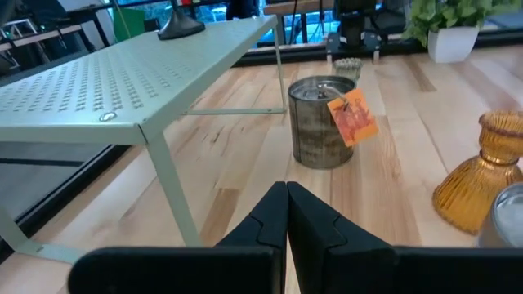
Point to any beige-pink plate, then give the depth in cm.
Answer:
I can't tell, because I don't see any beige-pink plate.
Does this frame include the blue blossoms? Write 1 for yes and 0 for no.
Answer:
0
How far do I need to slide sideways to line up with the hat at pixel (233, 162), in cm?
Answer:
This photo doesn't show any hat.
